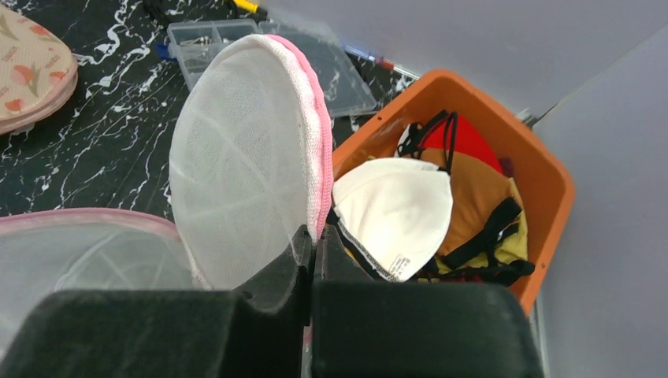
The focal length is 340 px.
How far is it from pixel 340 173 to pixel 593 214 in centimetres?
41.6

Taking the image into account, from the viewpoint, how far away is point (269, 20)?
618 mm

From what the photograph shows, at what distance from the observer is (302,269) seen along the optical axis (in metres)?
0.093

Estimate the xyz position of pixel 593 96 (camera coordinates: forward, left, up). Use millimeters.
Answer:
(600, -460, 171)

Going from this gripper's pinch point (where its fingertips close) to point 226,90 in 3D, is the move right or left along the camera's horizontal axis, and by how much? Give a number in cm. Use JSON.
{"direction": "left", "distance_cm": 4.7}

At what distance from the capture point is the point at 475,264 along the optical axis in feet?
1.320

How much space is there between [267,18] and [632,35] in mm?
607

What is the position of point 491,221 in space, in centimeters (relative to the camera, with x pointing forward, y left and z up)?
(39.2, -18.1, -3.4)

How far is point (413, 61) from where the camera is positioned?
0.670 metres

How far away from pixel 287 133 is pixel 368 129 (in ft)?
0.954

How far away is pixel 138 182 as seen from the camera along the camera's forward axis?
0.416 meters

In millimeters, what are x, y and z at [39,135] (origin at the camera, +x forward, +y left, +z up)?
(404, 353, 69)

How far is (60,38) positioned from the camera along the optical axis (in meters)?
0.467

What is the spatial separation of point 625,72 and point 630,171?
0.599 ft

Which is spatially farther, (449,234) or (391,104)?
(391,104)

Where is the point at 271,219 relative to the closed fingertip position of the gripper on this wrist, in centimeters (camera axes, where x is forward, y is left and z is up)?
(1.3, 2.2, 0.5)

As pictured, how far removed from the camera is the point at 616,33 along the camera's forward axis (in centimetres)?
54.3

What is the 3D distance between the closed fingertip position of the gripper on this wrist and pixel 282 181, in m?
0.028

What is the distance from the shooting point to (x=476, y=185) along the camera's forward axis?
0.415 meters

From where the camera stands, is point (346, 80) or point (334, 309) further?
point (346, 80)

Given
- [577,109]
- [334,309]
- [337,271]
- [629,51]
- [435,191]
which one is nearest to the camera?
[334,309]

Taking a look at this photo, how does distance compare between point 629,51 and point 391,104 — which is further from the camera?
point 629,51

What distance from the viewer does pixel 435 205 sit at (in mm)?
394

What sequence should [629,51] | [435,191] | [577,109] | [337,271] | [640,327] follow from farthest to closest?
[577,109]
[629,51]
[640,327]
[435,191]
[337,271]

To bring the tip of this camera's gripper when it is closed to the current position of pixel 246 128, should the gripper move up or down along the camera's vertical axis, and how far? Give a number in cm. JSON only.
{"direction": "up", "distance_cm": 4.9}

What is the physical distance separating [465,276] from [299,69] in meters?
0.337

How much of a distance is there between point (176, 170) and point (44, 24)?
466 mm
